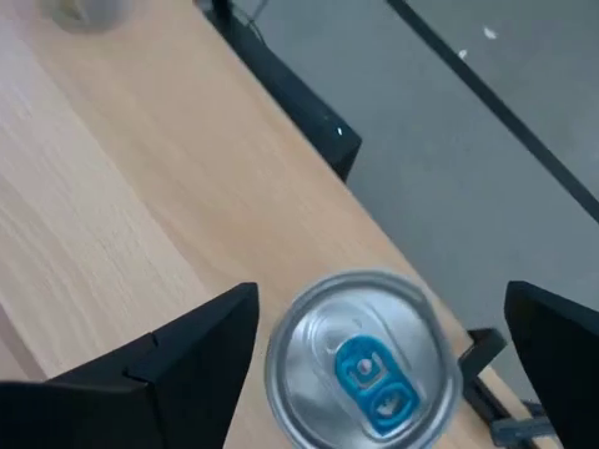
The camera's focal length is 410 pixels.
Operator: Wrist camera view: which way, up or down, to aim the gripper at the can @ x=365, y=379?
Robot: down
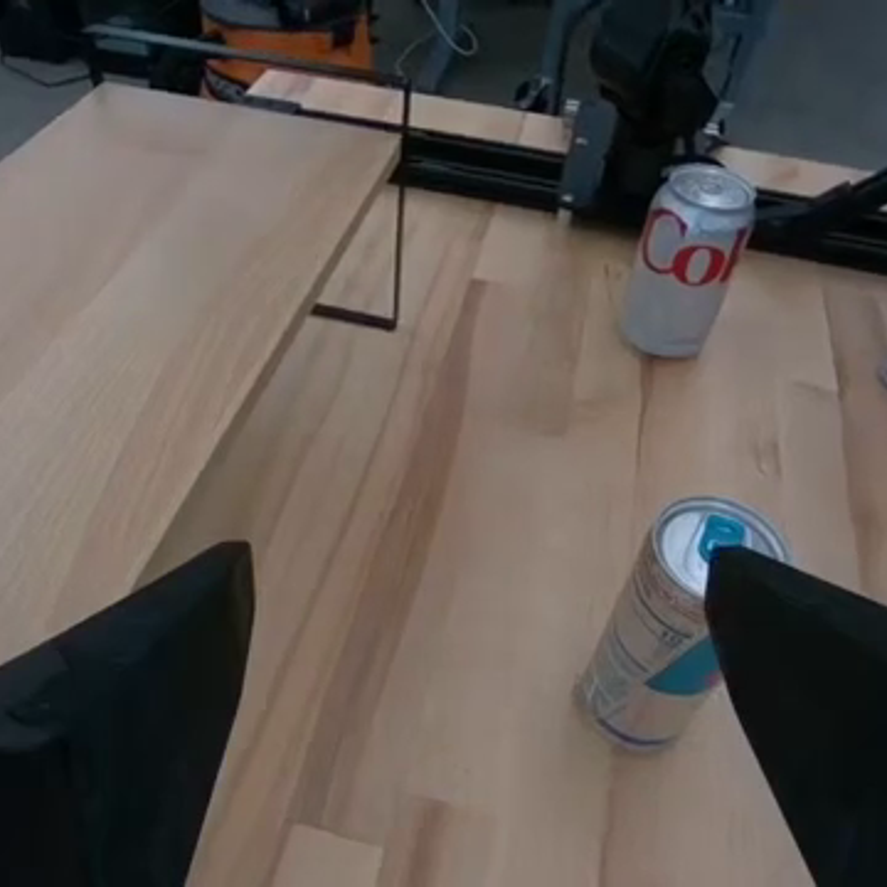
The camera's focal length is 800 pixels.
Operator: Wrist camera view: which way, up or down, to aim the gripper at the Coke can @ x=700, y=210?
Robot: up
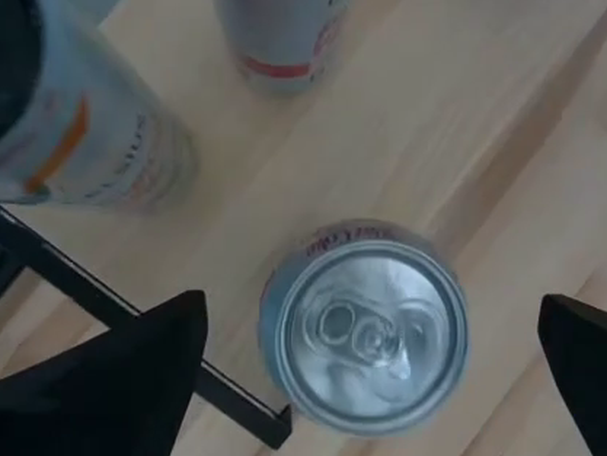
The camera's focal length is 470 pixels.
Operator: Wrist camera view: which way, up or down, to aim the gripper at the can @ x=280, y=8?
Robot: up
